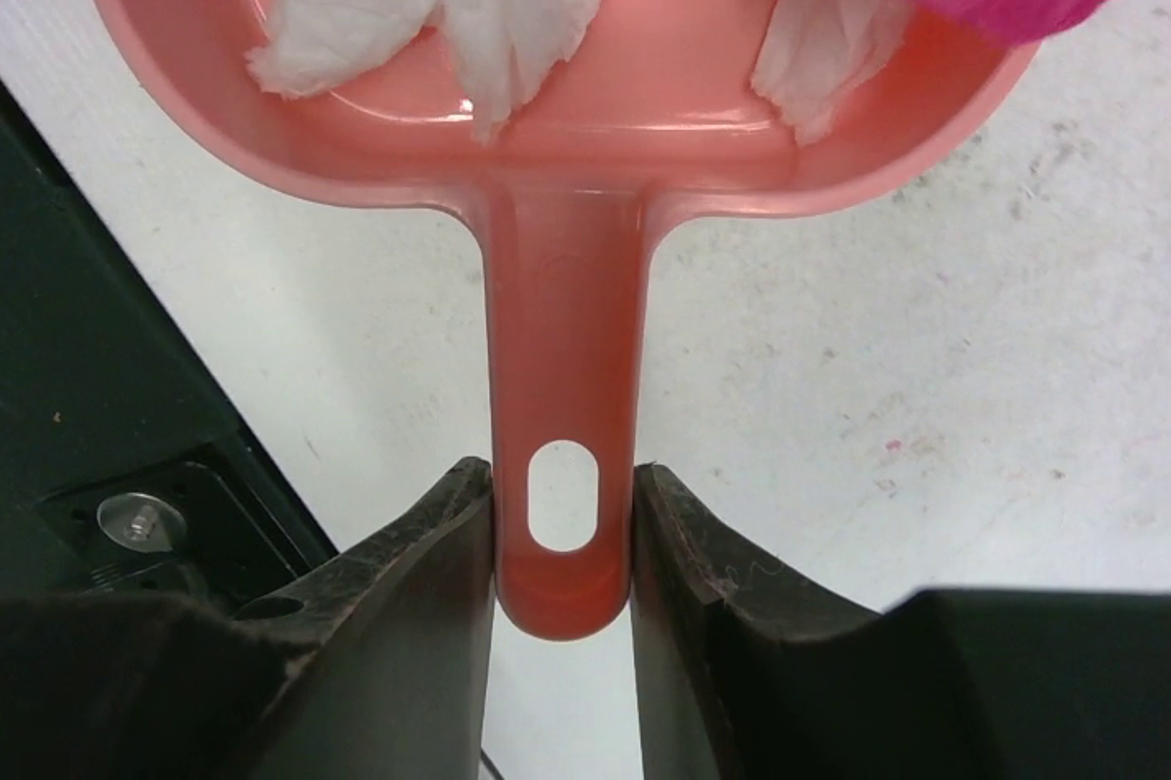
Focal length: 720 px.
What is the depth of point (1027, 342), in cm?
24.3
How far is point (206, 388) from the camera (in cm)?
23.3
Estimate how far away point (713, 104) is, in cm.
12.4
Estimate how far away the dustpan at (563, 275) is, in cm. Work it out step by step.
Physical size ~ 10.1 cm
Edges: (563, 66), (563, 637)
Apparent size = 637 - 66 = 571 px
Depth = focal length * physical size / apparent size = 720 * 10.1 / 571 = 12.7 cm
